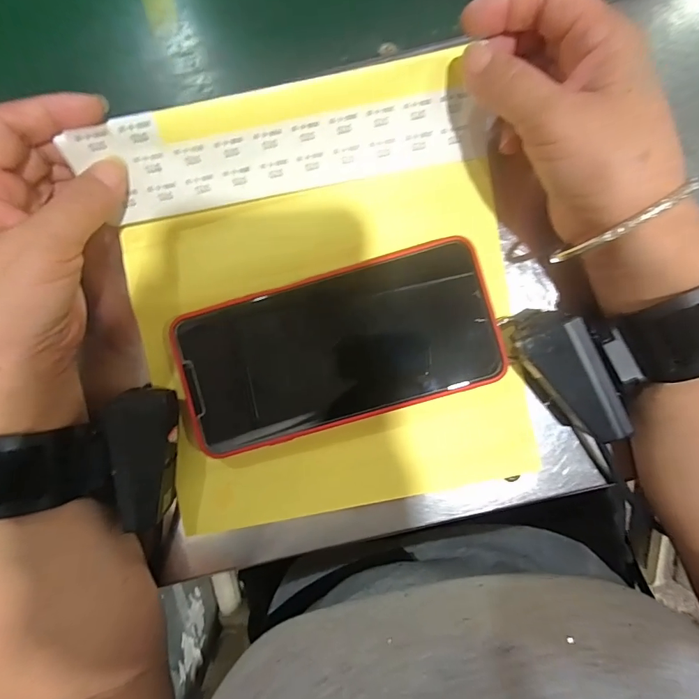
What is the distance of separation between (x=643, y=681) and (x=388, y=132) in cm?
25.6

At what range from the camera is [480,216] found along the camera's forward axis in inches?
9.41

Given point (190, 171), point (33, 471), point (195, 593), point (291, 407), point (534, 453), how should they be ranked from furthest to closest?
point (195, 593) > point (291, 407) > point (534, 453) > point (190, 171) > point (33, 471)

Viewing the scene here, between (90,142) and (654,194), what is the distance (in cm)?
24.3

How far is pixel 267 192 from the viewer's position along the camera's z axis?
0.228m

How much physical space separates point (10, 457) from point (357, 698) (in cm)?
17.6

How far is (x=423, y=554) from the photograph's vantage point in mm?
291

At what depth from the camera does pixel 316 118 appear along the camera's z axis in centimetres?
21.0

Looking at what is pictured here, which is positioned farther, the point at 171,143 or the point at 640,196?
the point at 171,143

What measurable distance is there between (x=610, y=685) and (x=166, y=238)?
279 millimetres

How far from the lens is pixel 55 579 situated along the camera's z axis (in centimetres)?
18.9

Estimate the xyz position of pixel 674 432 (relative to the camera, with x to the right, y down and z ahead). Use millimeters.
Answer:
(155, 39, 205)

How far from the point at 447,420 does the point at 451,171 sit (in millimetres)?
142

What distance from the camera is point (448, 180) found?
0.775 ft

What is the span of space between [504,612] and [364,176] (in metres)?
0.223

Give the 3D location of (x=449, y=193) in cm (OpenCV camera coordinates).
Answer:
(5.6, -8.8, 23.8)

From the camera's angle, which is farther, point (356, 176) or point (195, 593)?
point (195, 593)

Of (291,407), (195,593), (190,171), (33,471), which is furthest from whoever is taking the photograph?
(195,593)

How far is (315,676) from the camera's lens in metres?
0.174

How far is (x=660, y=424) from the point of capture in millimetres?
208

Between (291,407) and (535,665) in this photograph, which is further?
(291,407)

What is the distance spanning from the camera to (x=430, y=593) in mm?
209

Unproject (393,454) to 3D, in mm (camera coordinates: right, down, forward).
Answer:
(25, 61, 246)
